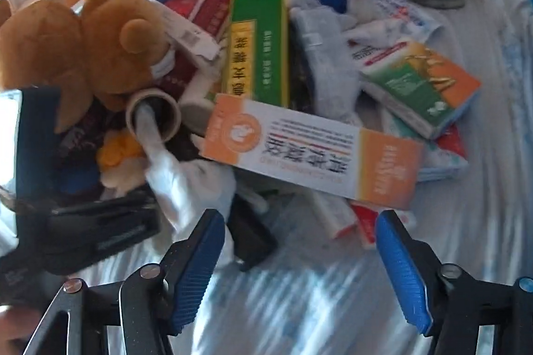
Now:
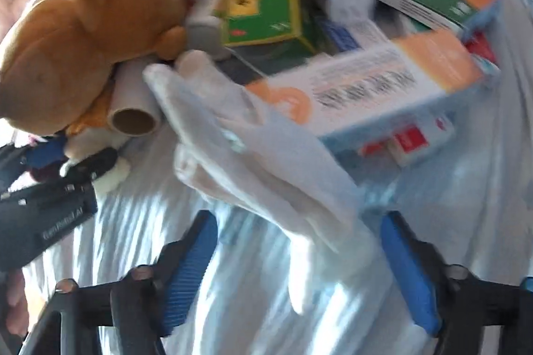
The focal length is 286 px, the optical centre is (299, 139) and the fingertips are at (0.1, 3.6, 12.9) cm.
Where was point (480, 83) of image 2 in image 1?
[445, 175]
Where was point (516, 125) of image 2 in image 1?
[475, 214]
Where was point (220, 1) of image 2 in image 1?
[217, 82]
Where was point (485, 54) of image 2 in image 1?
[454, 147]
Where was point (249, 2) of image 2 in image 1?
[244, 92]
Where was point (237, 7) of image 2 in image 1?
[233, 95]
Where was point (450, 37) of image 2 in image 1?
[411, 148]
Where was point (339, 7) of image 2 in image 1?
[325, 99]
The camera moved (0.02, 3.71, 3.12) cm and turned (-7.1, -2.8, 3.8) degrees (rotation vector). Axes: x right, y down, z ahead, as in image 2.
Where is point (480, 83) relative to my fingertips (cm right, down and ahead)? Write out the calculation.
Match in image 1: (445, 175)
Lens distortion: too large to triangulate
Depth: about 14.1 cm
Right of the camera: about 10.6 cm
Down from the camera: about -3.3 cm
Offset = (right, down, depth) - fingertips = (10.6, -3.3, 14.1) - (0.1, 3.6, 12.9) = (10.5, -6.9, 1.2) cm
Would the fingertips close on that exact spot? no
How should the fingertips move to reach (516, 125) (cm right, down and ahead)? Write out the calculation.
Match in image 1: (475, 214)
Lens distortion: too large to triangulate
Depth: about 16.1 cm
Right of the camera: about 15.4 cm
Down from the camera: about -0.9 cm
Offset = (right, down, depth) - fingertips = (15.4, -0.9, 16.1) - (0.1, 3.6, 12.9) = (15.3, -4.5, 3.2) cm
Would the fingertips close on that exact spot? no
